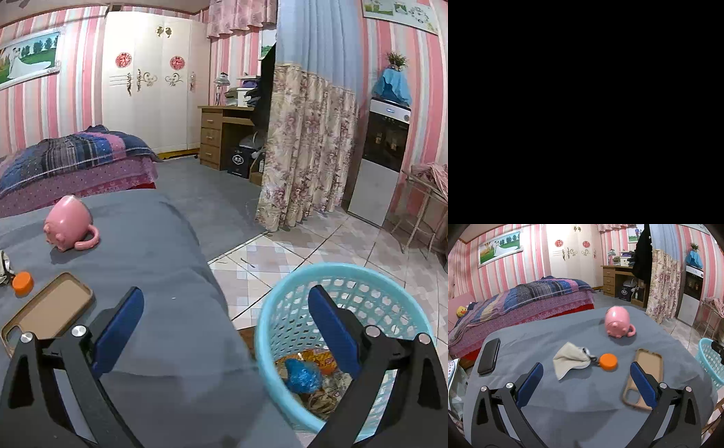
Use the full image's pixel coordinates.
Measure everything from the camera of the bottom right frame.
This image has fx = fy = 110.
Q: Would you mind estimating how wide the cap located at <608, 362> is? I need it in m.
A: 0.044
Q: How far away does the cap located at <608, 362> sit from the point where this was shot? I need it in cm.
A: 22.0
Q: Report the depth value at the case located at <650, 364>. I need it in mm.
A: 207
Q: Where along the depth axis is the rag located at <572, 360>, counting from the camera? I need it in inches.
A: 8.8
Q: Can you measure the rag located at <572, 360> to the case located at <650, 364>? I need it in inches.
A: 7.1
